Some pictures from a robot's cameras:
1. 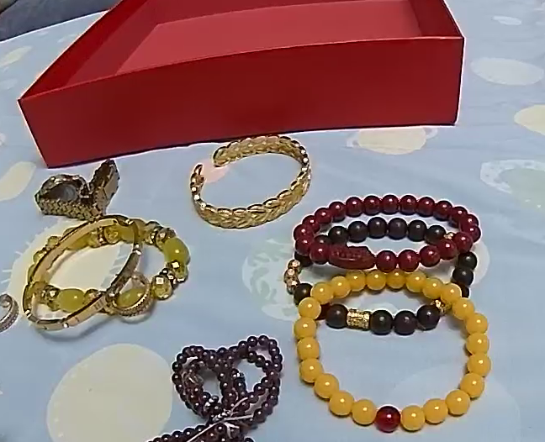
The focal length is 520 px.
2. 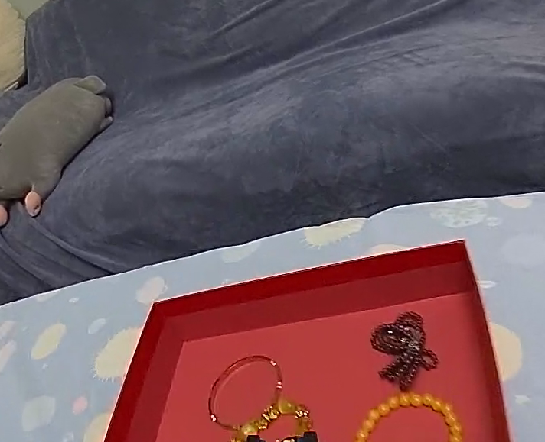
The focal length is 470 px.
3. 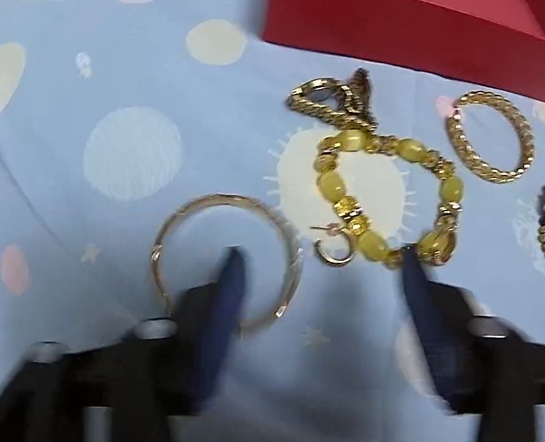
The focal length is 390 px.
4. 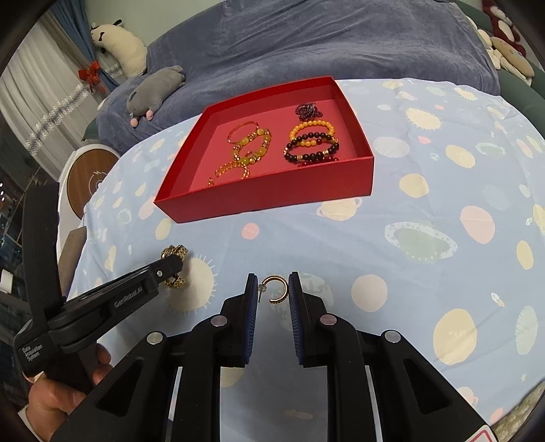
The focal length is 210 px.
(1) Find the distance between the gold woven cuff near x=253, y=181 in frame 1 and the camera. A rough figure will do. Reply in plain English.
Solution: Close to 25 centimetres.
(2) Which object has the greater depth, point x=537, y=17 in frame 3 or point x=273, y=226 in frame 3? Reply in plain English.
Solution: That's point x=537, y=17 in frame 3.
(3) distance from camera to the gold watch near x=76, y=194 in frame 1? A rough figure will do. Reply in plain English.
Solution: 26 centimetres, roughly.
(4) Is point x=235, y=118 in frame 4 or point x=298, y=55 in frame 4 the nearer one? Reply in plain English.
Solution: Point x=235, y=118 in frame 4 is in front.
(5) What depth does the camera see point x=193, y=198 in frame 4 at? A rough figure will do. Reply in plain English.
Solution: Roughly 21 centimetres from the viewpoint.
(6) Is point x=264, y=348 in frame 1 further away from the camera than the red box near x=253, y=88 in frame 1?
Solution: No.
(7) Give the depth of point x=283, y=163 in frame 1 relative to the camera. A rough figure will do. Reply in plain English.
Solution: Somewhere near 26 centimetres.
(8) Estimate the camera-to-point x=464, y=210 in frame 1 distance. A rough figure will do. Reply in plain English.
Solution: I'd say 20 centimetres.
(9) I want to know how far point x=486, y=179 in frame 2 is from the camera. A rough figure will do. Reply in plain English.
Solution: About 77 centimetres from the camera.
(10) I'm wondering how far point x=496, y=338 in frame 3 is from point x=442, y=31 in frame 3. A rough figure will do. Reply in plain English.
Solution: Roughly 17 centimetres.
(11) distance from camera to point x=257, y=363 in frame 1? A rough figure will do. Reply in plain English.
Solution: That's 17 centimetres.
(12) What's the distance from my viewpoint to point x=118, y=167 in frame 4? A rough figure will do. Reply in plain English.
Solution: 51 centimetres or so.
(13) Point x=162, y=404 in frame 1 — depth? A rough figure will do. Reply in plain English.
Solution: I'd say 16 centimetres.
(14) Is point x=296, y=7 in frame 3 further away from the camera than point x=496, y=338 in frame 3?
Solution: Yes.
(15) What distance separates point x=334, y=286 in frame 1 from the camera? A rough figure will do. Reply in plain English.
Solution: About 18 centimetres.
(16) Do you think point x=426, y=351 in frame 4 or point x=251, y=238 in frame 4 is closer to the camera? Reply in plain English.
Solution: That would be point x=426, y=351 in frame 4.
